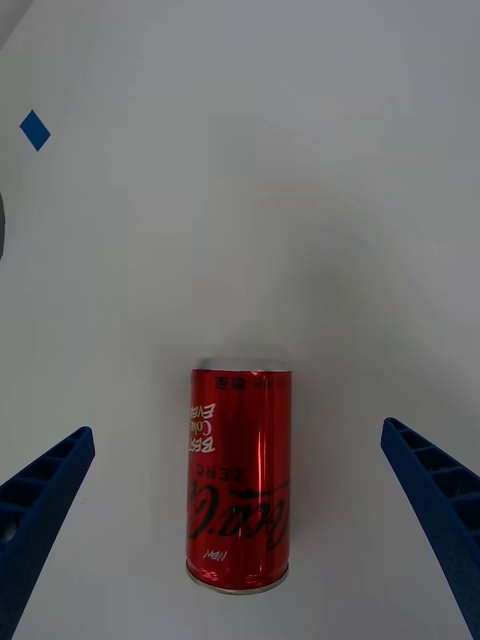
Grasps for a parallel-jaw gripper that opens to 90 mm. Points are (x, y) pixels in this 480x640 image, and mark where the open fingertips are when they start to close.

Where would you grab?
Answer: [[186, 456], [318, 481]]

